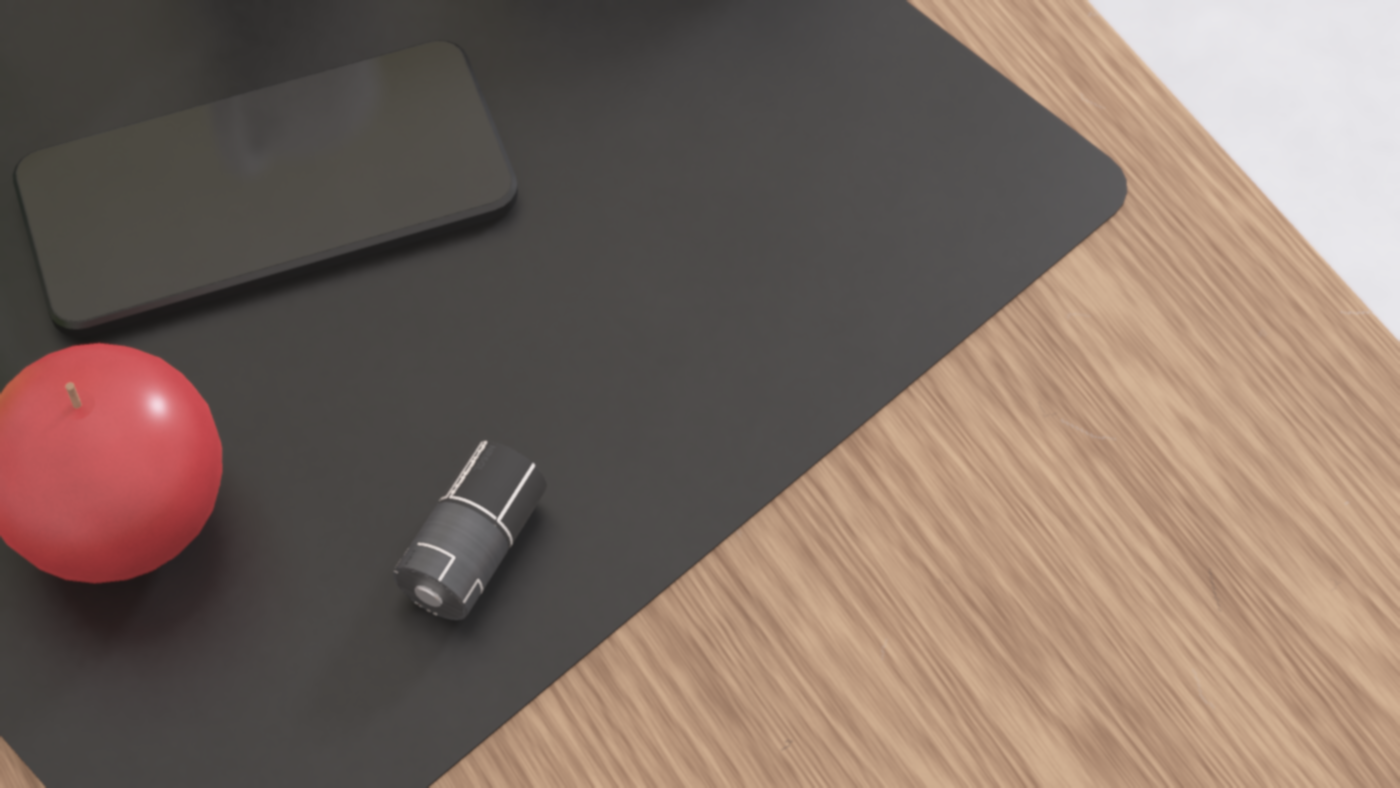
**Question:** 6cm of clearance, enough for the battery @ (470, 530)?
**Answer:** Yep.

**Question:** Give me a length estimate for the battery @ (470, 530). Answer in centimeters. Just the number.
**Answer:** 5.5

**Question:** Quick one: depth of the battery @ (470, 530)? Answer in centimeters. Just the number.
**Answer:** 78.9

